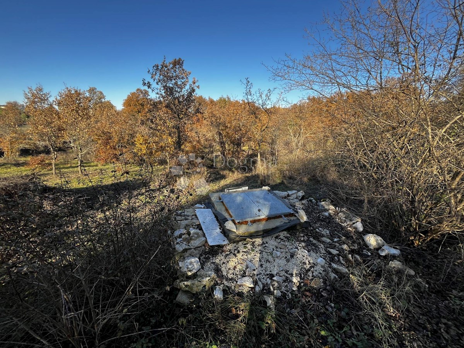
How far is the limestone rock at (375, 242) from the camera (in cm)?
256.6
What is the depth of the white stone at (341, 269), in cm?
220.5
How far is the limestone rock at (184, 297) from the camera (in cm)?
185.5
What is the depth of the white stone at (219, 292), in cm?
187.0
